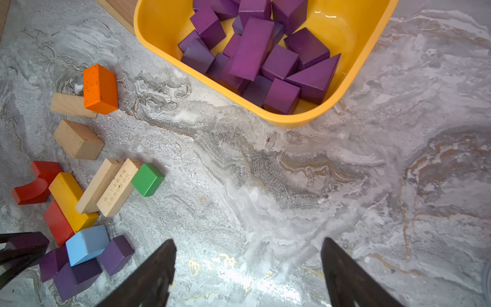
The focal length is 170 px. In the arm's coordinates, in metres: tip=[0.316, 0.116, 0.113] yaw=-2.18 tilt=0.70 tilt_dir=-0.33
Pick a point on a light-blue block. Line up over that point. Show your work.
Light-blue block: at (86, 245)
Going straight down, the gripper lands at: (267, 218)
Gap right in the image ≈ -0.220 m
Gap up in the image ≈ -0.035 m
Image right, in the arm's axes = (cos(yaw), sin(yaw)) = (cos(-2.18), sin(-2.18)) = (-0.572, -0.820)
Image up, in the arm's axes = (-sin(yaw), cos(yaw)) = (0.820, -0.572)
Move = gap right × image right + gap up × image up = -0.220 × (-0.572, -0.820) + (-0.035) × (0.820, -0.572) = (0.097, 0.200) m
Target = tip + move = (0.316, 0.116) + (0.097, 0.200) = (0.413, 0.316) m
Distance to move = √(0.097² + 0.200²) = 0.222 m
Already lined up (within 0.02 m)? 0.222 ≥ 0.02, so no
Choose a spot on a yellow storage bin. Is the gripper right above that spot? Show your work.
Yellow storage bin: at (346, 23)
Going straight down, the gripper lands at: (267, 218)
Gap right in the image ≈ 0.096 m
Gap up in the image ≈ 0.203 m
Image right, in the arm's axes = (cos(yaw), sin(yaw)) = (cos(-2.18), sin(-2.18)) = (-0.572, -0.820)
Image up, in the arm's axes = (-sin(yaw), cos(yaw)) = (0.820, -0.572)
Move = gap right × image right + gap up × image up = 0.096 × (-0.572, -0.820) + 0.203 × (0.820, -0.572) = (0.112, -0.195) m
Target = tip + move = (0.316, 0.116) + (0.112, -0.195) = (0.428, -0.079) m
Distance to move = √(0.112² + (-0.195)²) = 0.225 m
Lined up (within 0.02 m)? 0.225 ≥ 0.02, so no
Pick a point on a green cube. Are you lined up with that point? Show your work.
Green cube: at (147, 180)
Going straight down, the gripper lands at: (267, 218)
Gap right in the image ≈ -0.150 m
Gap up in the image ≈ 0.039 m
Image right, in the arm's axes = (cos(yaw), sin(yaw)) = (cos(-2.18), sin(-2.18)) = (-0.572, -0.820)
Image up, in the arm's axes = (-sin(yaw), cos(yaw)) = (0.820, -0.572)
Move = gap right × image right + gap up × image up = -0.150 × (-0.572, -0.820) + 0.039 × (0.820, -0.572) = (0.118, 0.101) m
Target = tip + move = (0.316, 0.116) + (0.118, 0.101) = (0.434, 0.217) m
Distance to move = √(0.118² + 0.101²) = 0.155 m
Lined up (within 0.02 m)? 0.155 ≥ 0.02, so no
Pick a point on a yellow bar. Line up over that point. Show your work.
Yellow bar: at (67, 192)
Going straight down, the gripper lands at: (267, 218)
Gap right in the image ≈ -0.288 m
Gap up in the image ≈ 0.023 m
Image right, in the arm's axes = (cos(yaw), sin(yaw)) = (cos(-2.18), sin(-2.18)) = (-0.572, -0.820)
Image up, in the arm's axes = (-sin(yaw), cos(yaw)) = (0.820, -0.572)
Move = gap right × image right + gap up × image up = -0.288 × (-0.572, -0.820) + 0.023 × (0.820, -0.572) = (0.184, 0.223) m
Target = tip + move = (0.316, 0.116) + (0.184, 0.223) = (0.500, 0.339) m
Distance to move = √(0.184² + 0.223²) = 0.289 m
Already lined up (within 0.02 m)? 0.289 ≥ 0.02, so no
